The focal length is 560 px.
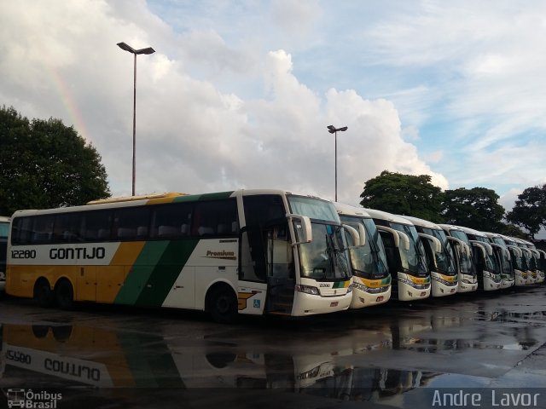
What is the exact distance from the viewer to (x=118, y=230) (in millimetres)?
16969

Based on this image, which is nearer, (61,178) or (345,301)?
(345,301)

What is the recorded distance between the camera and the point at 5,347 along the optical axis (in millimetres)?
10523

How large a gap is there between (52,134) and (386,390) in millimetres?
32108

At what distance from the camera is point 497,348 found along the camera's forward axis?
34.0 feet

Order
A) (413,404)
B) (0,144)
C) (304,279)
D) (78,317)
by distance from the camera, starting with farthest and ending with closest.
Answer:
(0,144), (78,317), (304,279), (413,404)

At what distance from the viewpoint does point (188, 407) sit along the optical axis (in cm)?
628

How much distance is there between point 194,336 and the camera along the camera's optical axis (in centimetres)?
1202

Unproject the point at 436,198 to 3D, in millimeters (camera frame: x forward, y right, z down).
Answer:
(52000, 15213, -516)

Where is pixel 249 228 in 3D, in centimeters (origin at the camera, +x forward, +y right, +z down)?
(1362, -57, 59)

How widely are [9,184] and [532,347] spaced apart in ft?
95.2

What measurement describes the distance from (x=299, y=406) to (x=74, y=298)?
44.7ft

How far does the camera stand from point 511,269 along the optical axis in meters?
29.4

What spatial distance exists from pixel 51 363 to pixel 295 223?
6.15 m

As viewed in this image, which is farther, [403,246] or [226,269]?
[403,246]

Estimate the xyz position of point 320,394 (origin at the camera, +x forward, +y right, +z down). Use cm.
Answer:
(696, 59, 237)

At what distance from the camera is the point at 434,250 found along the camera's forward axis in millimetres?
20625

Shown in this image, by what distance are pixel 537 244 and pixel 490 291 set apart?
2707cm

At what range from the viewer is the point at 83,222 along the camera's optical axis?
18.0m

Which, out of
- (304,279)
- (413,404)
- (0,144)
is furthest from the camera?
(0,144)

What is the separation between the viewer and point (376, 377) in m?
7.92

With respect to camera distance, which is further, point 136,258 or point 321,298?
point 136,258

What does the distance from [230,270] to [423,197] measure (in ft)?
132
